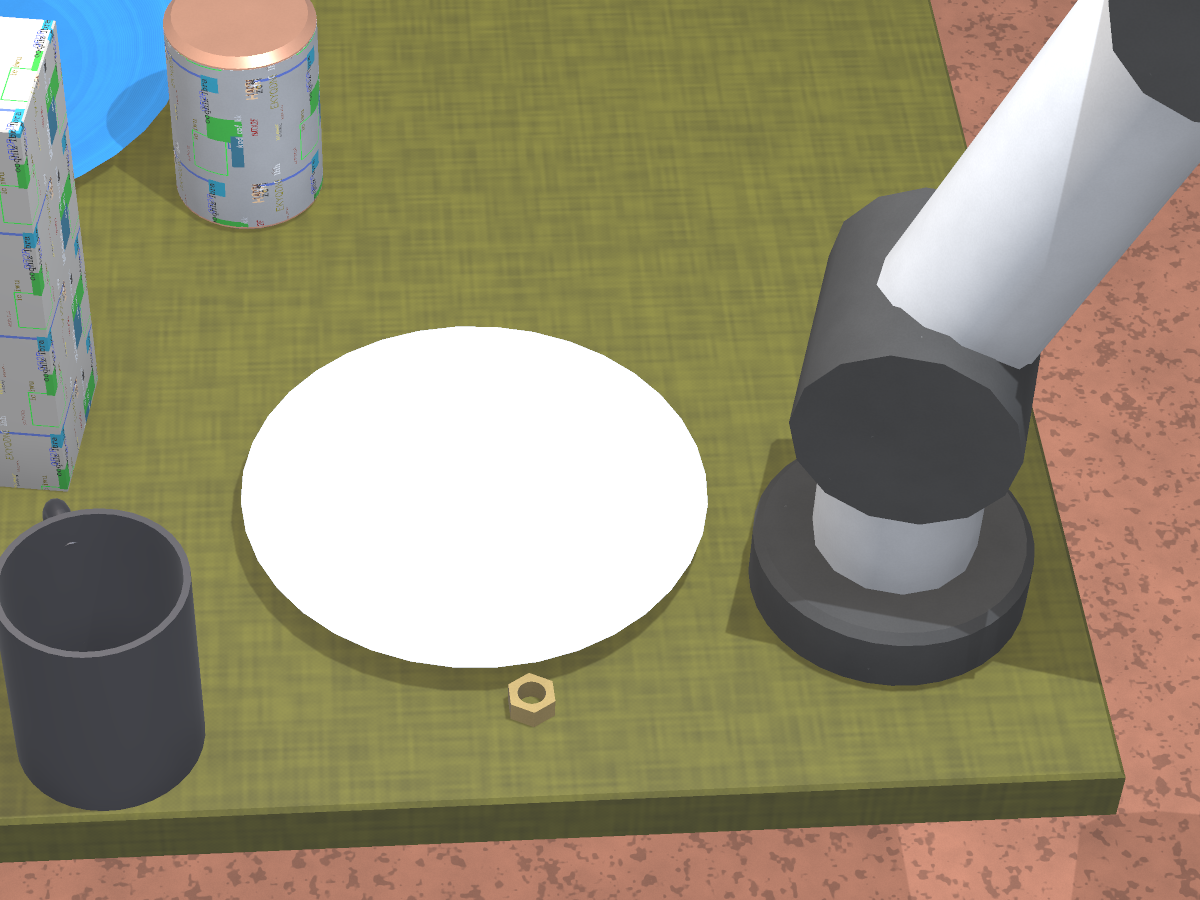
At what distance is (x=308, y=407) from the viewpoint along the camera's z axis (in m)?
1.402

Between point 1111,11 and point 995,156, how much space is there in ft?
0.371

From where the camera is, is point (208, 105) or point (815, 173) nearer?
point (208, 105)

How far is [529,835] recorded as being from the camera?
1.284m

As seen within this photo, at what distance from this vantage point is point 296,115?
1464 millimetres

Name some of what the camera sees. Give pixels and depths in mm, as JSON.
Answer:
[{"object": "can", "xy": [244, 108], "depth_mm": 1445}, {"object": "nut", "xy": [531, 689], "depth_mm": 1302}]

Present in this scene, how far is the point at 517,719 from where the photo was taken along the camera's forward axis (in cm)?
129.4

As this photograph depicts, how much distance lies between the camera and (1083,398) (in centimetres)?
231.2

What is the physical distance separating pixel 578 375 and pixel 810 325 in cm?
12.6

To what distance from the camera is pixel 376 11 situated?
1.631 m

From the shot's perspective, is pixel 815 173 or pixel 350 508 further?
pixel 815 173

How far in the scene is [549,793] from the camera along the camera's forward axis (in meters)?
1.269

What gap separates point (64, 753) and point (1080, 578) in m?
1.111

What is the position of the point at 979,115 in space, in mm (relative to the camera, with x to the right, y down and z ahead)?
(321, -283, 2542)

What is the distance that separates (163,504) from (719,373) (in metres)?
0.274

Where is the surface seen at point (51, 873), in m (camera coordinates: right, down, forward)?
(-0.360, 0.278, 1.971)

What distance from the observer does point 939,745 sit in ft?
4.248

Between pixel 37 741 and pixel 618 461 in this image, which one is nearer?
pixel 37 741
